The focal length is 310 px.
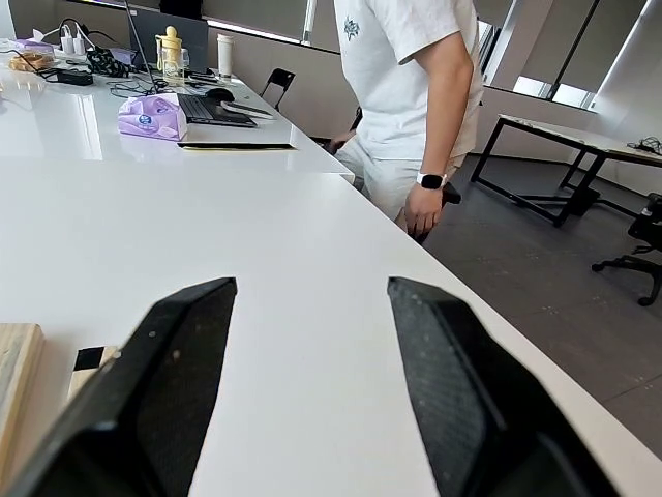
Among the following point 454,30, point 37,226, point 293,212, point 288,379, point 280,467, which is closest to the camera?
point 280,467

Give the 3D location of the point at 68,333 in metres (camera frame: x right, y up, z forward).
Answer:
(-0.195, -0.052, 0.242)

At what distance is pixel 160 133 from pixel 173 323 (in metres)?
0.697

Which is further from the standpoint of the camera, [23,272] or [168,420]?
[23,272]

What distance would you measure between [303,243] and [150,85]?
3.268 ft

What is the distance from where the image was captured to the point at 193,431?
0.232ft

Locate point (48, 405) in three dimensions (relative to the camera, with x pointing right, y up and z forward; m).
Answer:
(-0.173, -0.087, 0.196)

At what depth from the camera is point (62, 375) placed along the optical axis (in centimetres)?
21.4

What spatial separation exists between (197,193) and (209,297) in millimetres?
438

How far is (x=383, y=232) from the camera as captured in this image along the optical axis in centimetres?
46.8

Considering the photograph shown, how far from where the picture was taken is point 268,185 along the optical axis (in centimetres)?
54.2

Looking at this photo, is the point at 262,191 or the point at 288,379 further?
the point at 262,191

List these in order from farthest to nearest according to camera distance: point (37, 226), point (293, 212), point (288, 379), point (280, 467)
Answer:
1. point (293, 212)
2. point (37, 226)
3. point (288, 379)
4. point (280, 467)

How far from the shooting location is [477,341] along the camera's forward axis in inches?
2.47

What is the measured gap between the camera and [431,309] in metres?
0.071

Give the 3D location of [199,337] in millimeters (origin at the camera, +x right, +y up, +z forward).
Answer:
(-29, -17, 74)

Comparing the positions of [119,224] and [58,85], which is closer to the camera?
[119,224]

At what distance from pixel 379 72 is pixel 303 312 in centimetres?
73.7

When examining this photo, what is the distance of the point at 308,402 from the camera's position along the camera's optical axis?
0.225 meters

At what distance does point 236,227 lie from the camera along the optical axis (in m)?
0.407

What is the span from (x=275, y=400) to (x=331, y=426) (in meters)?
0.043

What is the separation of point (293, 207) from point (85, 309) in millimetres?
299

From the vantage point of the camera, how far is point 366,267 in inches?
15.06
